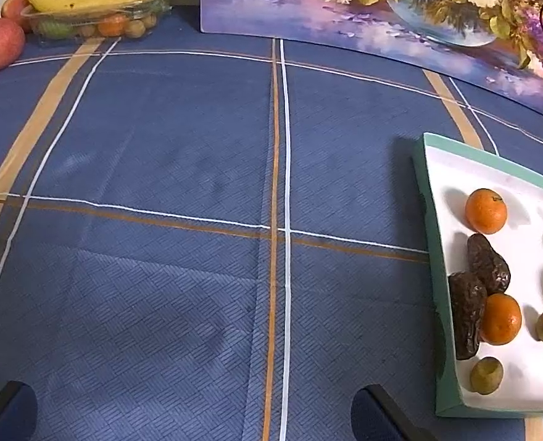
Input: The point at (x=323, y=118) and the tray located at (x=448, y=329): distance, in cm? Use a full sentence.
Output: The distance separating the point at (x=323, y=118) and the tray located at (x=448, y=329) is roughly 21.3 centimetres.
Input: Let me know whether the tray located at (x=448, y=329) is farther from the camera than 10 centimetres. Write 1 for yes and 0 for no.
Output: 1
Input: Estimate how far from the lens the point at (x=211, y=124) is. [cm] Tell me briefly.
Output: The camera depth at the point at (x=211, y=124) is 31.6 centimetres.
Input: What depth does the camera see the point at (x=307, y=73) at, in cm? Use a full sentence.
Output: The estimated depth of the point at (x=307, y=73) from the camera is 38.7 centimetres.
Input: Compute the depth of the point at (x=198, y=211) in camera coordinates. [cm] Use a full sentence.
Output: From the lens, the point at (x=198, y=211) is about 26.1 centimetres away.
